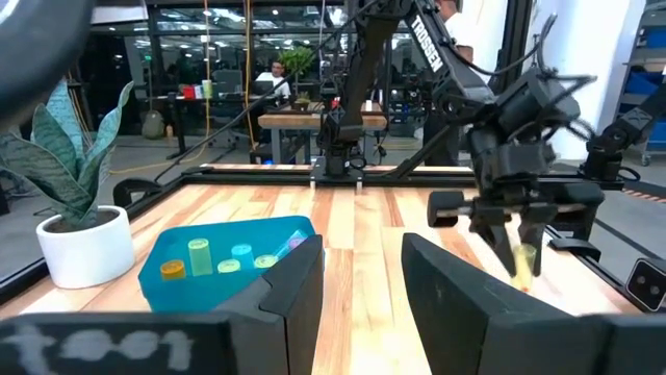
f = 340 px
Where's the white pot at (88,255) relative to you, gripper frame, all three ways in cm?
Left 31.4 cm, then down 15.9 cm, then forward 26.0 cm

